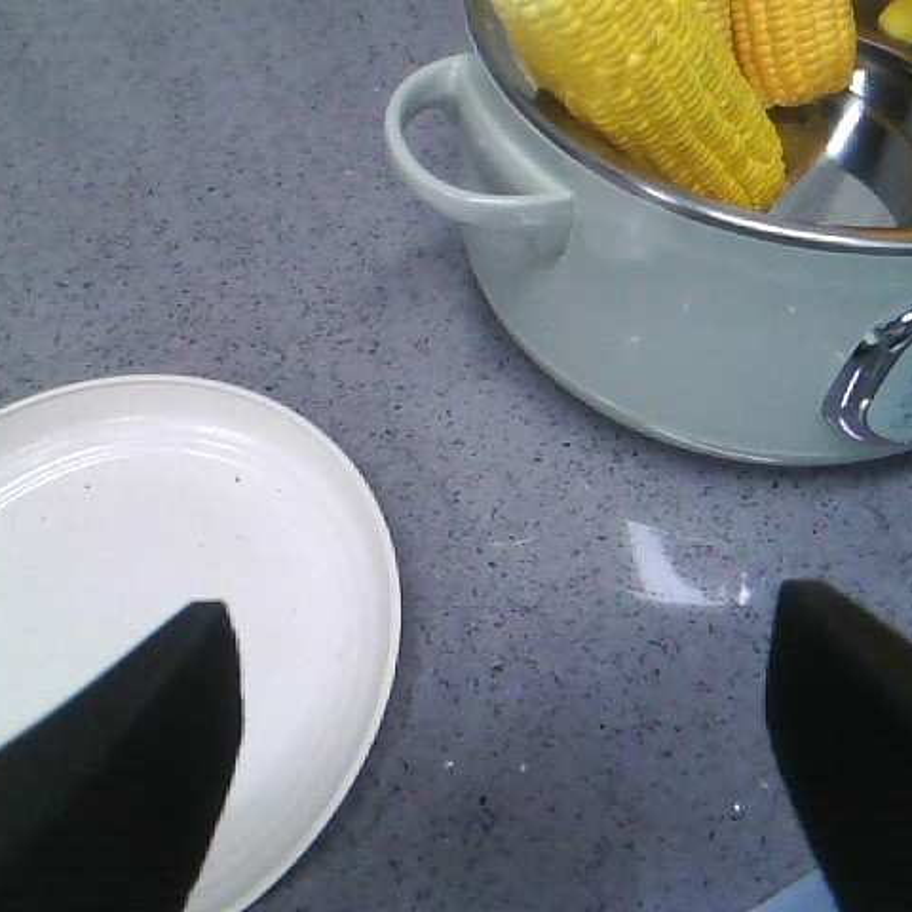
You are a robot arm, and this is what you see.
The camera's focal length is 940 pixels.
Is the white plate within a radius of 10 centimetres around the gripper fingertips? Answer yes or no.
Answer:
No
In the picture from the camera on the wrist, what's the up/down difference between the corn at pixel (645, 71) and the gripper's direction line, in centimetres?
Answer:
6.5 up
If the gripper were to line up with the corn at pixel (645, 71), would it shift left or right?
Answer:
right
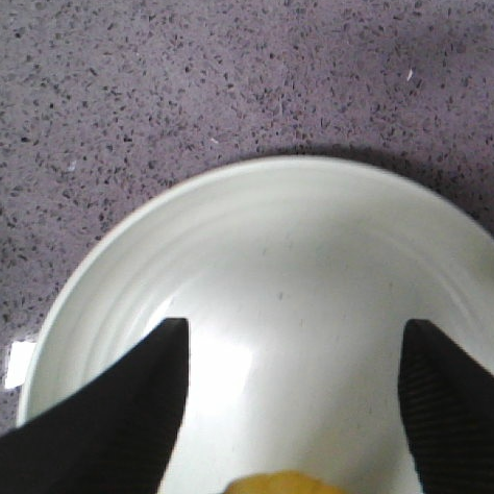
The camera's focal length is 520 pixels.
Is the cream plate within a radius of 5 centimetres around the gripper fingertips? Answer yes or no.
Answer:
No
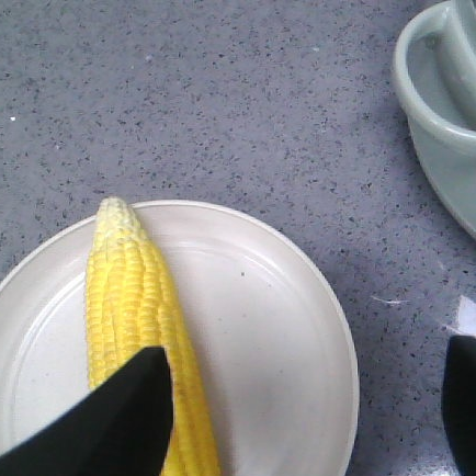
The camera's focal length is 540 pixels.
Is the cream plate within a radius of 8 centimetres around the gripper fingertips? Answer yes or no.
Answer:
No
